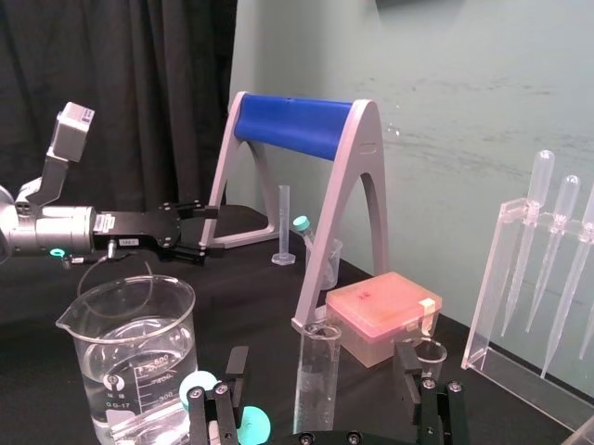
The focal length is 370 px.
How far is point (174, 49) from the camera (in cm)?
87.5
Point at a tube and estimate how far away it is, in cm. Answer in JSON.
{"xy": [317, 375], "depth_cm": 16.5}
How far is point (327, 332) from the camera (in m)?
0.166
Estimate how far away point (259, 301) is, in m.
0.515
